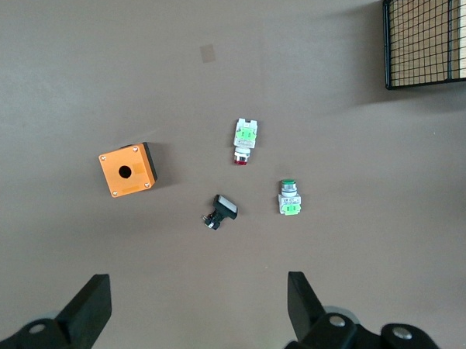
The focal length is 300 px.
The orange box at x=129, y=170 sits 386 millimetres from the gripper's fingertips.
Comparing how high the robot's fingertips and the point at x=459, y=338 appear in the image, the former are higher.
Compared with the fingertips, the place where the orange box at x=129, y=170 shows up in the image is higher.
